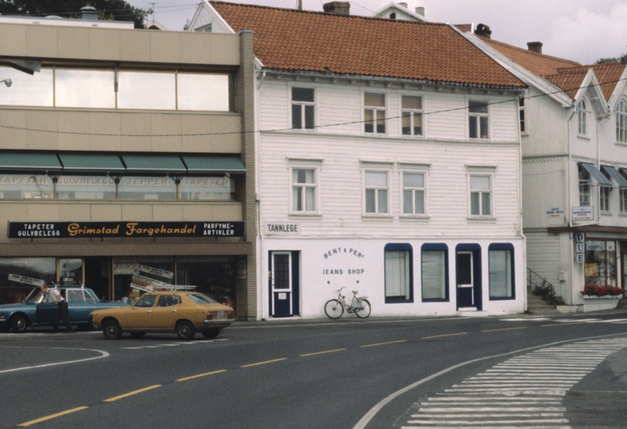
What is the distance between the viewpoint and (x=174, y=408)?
53.5ft

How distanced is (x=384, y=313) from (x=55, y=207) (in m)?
14.4

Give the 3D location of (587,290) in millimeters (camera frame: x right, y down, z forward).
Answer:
(12504, 3471, 53032)

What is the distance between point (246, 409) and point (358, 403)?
6.65ft

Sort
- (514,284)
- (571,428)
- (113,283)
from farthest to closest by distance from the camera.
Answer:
1. (514,284)
2. (113,283)
3. (571,428)

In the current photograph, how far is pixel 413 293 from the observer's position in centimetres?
4828

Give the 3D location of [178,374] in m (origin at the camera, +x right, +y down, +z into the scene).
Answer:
(-2.57, 3.03, 21.65)

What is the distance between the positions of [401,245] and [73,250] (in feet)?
46.2

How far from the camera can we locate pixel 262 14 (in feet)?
162

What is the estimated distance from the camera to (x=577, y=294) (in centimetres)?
5311

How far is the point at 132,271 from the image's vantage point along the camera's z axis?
4326 cm

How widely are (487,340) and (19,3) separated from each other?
4359cm

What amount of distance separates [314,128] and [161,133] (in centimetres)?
653

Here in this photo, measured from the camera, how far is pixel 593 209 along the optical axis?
53584mm

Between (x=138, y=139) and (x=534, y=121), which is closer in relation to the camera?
(x=138, y=139)

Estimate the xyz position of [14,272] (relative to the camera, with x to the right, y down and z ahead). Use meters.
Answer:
(-10.90, 2.13, 41.19)

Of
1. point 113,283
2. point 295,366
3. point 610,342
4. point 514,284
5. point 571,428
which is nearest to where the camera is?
point 571,428

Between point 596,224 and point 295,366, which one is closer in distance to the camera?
point 295,366

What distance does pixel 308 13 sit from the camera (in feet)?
166

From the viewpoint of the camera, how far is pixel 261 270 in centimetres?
4462

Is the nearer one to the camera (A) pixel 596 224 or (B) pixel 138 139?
(B) pixel 138 139

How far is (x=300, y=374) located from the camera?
72.1 feet

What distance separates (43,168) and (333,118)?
12.3 meters
